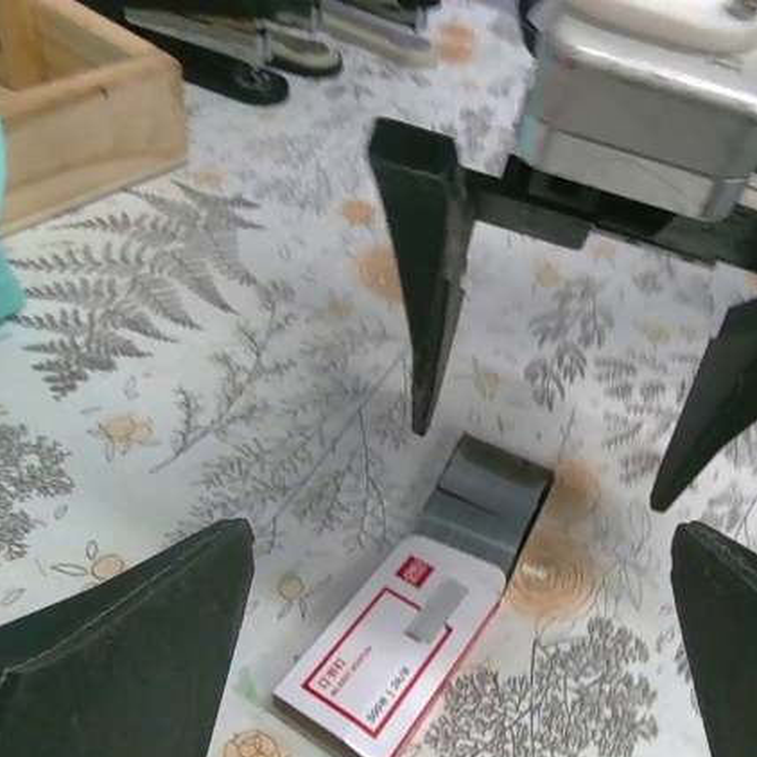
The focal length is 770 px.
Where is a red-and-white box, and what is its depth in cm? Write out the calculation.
Position in the image: (363, 682)
Opposite edges: (346, 606), (446, 679)
Size in pixels = sqrt((446 - 346)^2 + (679 - 606)^2) = 124 px
True size ≈ 3.8 cm
Distance from the camera = focal length * true size / size in pixels = 770 * 3.8 / 124 = 23.6 cm
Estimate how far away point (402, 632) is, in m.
0.24
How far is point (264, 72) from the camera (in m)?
0.47
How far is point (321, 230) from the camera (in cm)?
39.0
